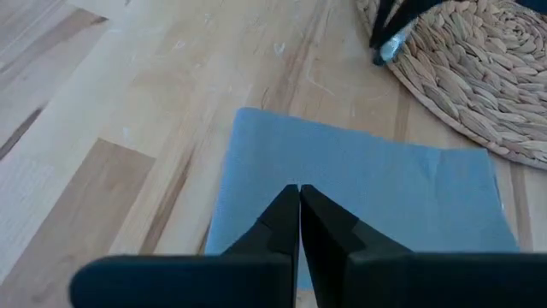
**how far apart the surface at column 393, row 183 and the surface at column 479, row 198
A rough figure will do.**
73 millimeters

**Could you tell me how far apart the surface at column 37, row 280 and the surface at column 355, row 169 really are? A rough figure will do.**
210 millimeters

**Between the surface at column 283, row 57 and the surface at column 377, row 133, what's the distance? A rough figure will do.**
103 millimeters

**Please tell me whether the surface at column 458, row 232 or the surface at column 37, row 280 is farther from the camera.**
the surface at column 458, row 232

